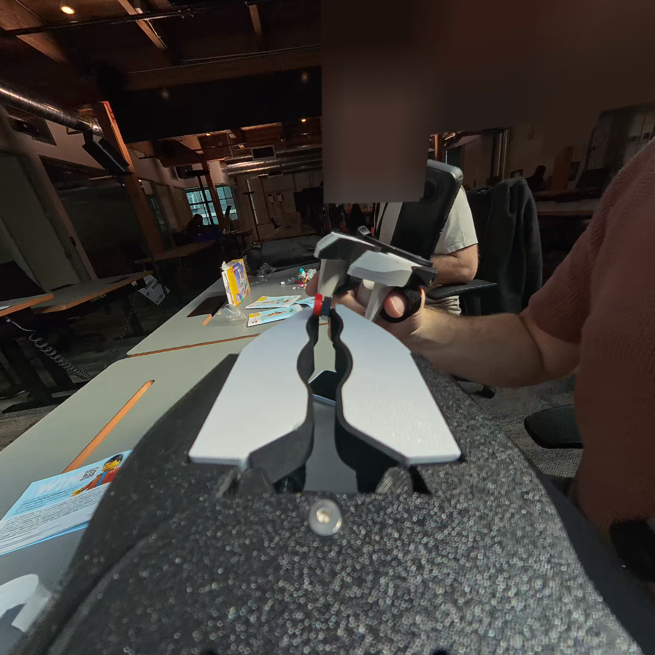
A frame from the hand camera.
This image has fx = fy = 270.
Estimate the camera's range to the phone at (324, 386). I need it in centimetres. Number only.

47.3

Find the real distance, not the image one, between the blue leaflet at (60, 496) and the grey table at (166, 382). I need it in centimetres. Number only.

25.5

How long would a straight line from the phone at (324, 386) to pixel (0, 403) be (centimetres)? Number only.

309.6

What's the distance to the grey table at (166, 382) from the camera position (centimetres)? Number only.

58.3

I need to know which of the blue leaflet at (60, 496) and pixel (501, 425) is farther from the camera.

pixel (501, 425)

Please determine how far apart pixel (302, 296) and pixel (392, 447) are. I need it in centimetres. Number only.

98.8

